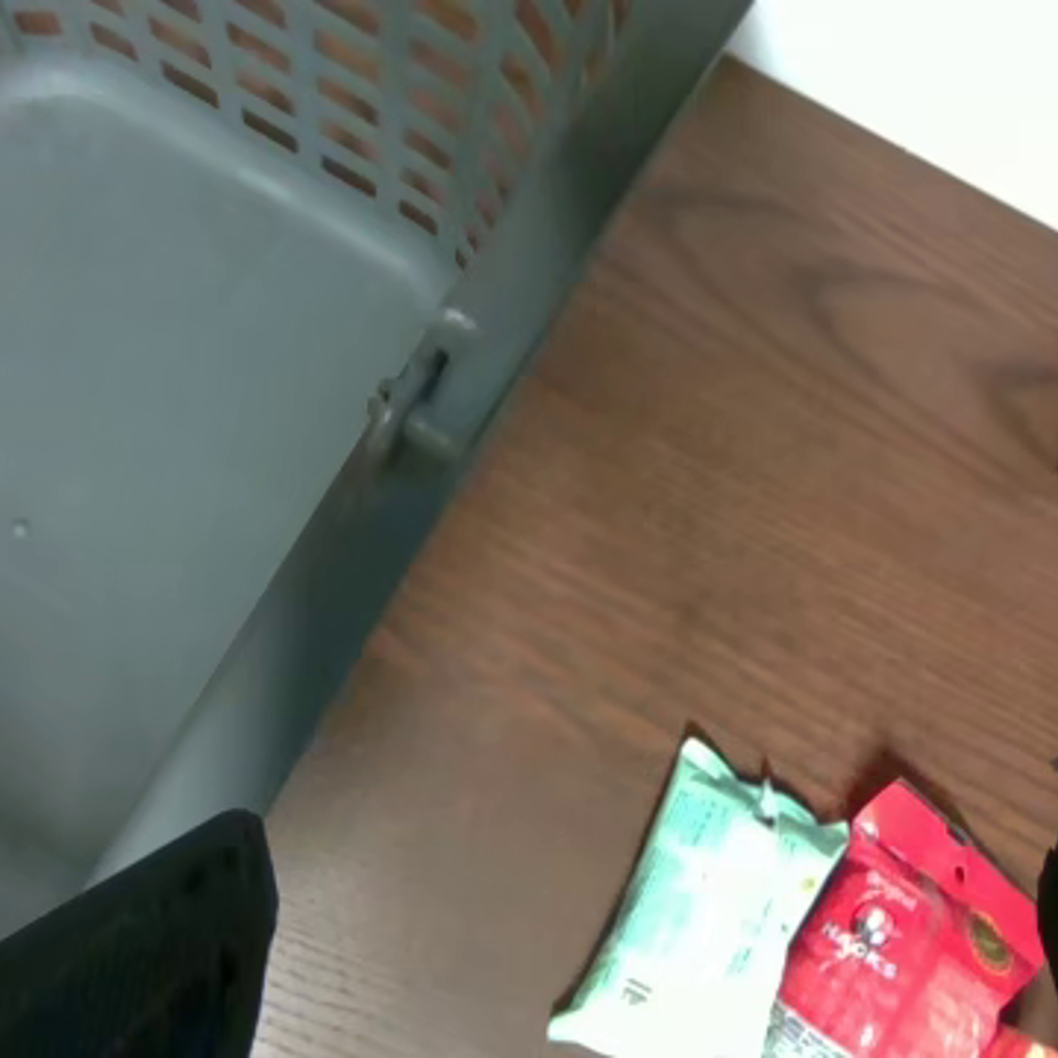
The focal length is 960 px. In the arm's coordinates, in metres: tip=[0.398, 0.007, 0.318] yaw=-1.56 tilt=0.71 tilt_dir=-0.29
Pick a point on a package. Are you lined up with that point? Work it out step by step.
Package: at (739, 856)
Going straight down, the gripper lands at: (452, 766)
Gap right in the picture ≈ 0.119 m
Gap up in the picture ≈ -0.035 m
Picture right, in the arm's axes = (cos(yaw), sin(yaw)) = (cos(-1.56), sin(-1.56)) = (0.011, -1.000)
Picture up, in the arm's axes = (-sin(yaw), cos(yaw)) = (1.000, 0.011)
Move = gap right · picture right + gap up · picture up = 0.119 · (0.011, -1.000) + (-0.035) · (1.000, 0.011) = (-0.034, -0.119) m
Target = tip + move = (0.398, 0.007) + (-0.034, -0.119) = (0.364, -0.112) m
Length of the move = √((-0.034)² + (-0.119)²) = 0.124 m
Lined up (within 0.02 m)? 0.124 ≥ 0.02, so no
